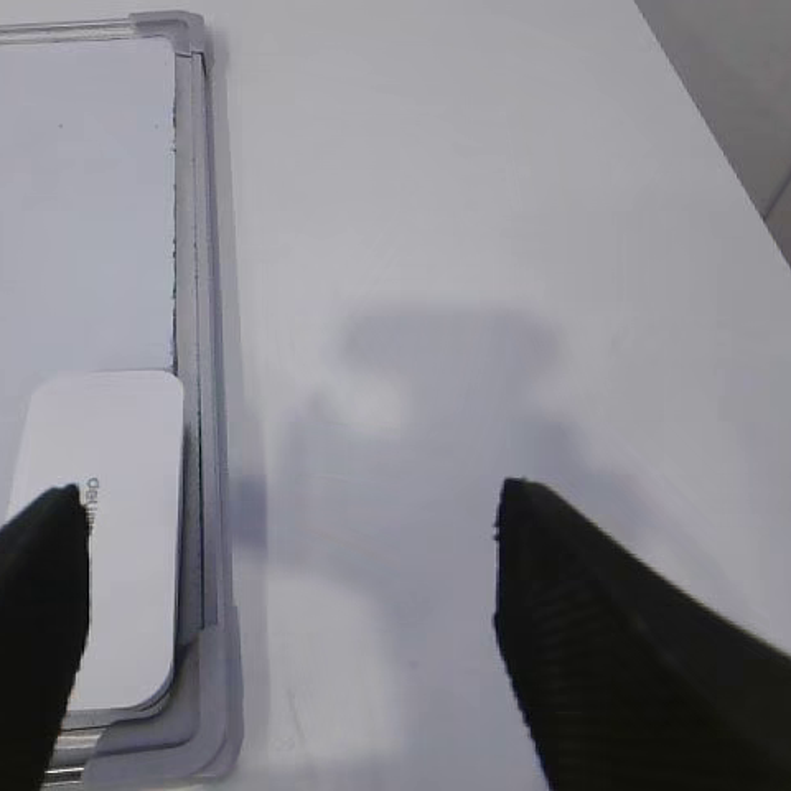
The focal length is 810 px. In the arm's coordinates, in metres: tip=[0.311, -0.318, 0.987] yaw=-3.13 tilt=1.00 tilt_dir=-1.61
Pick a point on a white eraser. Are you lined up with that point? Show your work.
White eraser: at (102, 432)
Going straight down, the gripper lands at: (242, 742)
Gap right in the image ~ -0.058 m
Gap up in the image ~ 0.108 m
Image right, in the arm's axes = (cos(yaw), sin(yaw)) = (cos(-3.13), sin(-3.13)) = (-1.000, -0.012)
Image up, in the arm's axes = (-sin(yaw), cos(yaw)) = (0.012, -1.000)
Move = gap right * image right + gap up * image up = -0.058 * (-1.000, -0.012) + 0.108 * (0.012, -1.000) = (0.059, -0.107) m
Target = tip + move = (0.311, -0.318) + (0.059, -0.107) = (0.370, -0.425) m
Distance to move = sqrt(0.059**2 + (-0.107)**2) = 0.122 m
Lined up (within 0.02 m)? 0.122 >= 0.02, so no
